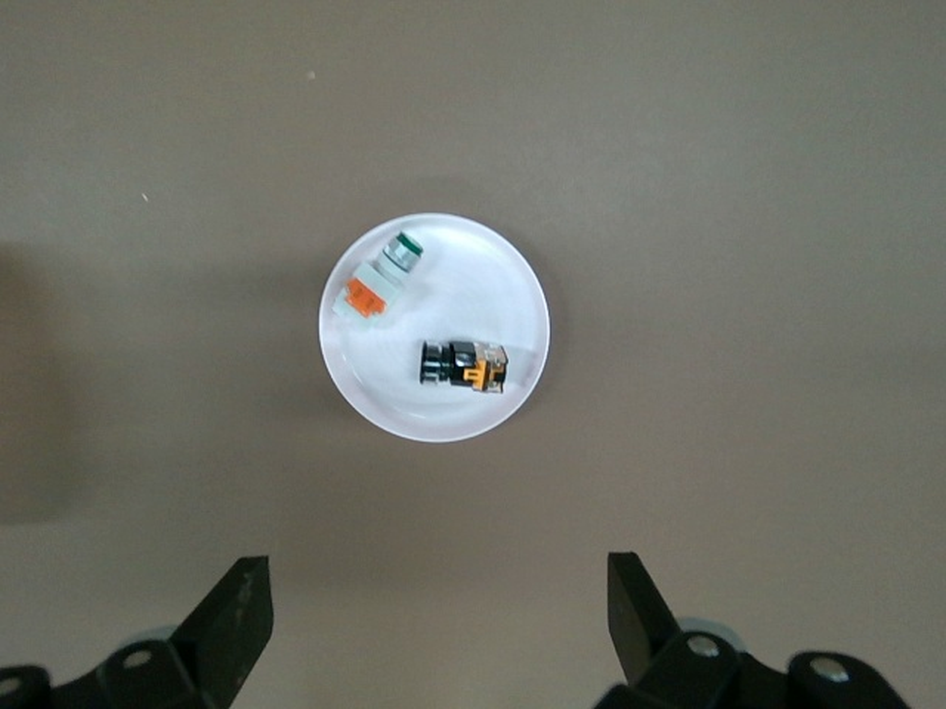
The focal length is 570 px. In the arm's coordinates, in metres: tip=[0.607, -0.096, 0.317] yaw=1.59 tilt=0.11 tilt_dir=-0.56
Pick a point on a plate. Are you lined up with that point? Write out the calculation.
Plate: at (470, 288)
Where the gripper would land: (482, 356)
Offset right in the picture ≈ -0.010 m
Offset up in the picture ≈ 0.049 m
Picture right, in the arm's axes = (cos(yaw), sin(yaw)) = (cos(1.59), sin(1.59)) = (-0.019, 1.000)
Picture up, in the arm's axes = (-sin(yaw), cos(yaw)) = (-1.000, -0.019)
Move = offset right × picture right + offset up × picture up = -0.010 × (-0.019, 1.000) + 0.049 × (-1.000, -0.019) = (-0.049, -0.011) m
New position = tip + move = (0.607, -0.096) + (-0.049, -0.011) = (0.558, -0.107) m
Distance to move = √((-0.049)² + (-0.011)²) = 0.050 m
Lined up (within 0.02 m)? 0.050 ≥ 0.02, so no
